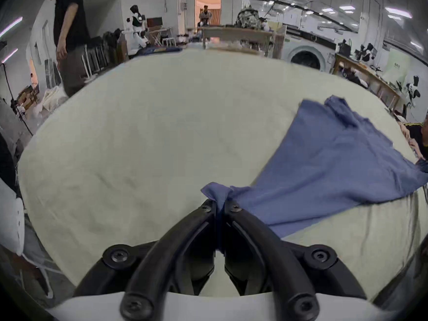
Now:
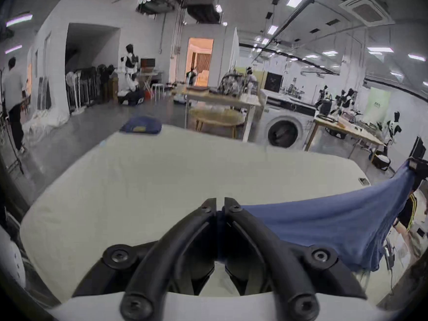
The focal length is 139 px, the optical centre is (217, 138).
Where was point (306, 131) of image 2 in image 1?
[328, 64]
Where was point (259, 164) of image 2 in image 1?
[289, 70]
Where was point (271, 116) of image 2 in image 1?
[292, 46]
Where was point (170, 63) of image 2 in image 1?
[178, 19]
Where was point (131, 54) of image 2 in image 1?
[137, 13]
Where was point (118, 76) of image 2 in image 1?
[125, 38]
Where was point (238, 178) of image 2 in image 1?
[270, 72]
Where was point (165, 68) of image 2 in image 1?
[173, 25]
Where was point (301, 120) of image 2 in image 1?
[323, 52]
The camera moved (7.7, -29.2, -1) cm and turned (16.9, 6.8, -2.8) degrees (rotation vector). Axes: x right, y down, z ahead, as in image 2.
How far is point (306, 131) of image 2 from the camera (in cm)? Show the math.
Same point in image 1: (328, 64)
Lens distortion: too large to triangulate
Depth by eye ≈ 134.6 cm
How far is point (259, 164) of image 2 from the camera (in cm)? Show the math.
Same point in image 1: (289, 70)
Lens distortion: too large to triangulate
Depth by eye ≈ 75.0 cm
